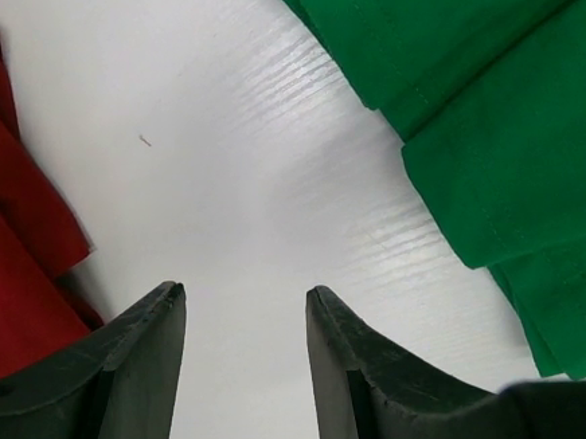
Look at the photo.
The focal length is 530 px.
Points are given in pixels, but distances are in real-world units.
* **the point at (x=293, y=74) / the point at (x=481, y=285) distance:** 10.5 cm
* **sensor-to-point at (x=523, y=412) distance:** 3.4 cm
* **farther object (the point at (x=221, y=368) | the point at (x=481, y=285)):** the point at (x=221, y=368)
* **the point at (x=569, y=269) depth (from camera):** 17.3 cm
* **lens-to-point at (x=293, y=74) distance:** 18.9 cm
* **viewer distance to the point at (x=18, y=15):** 21.2 cm
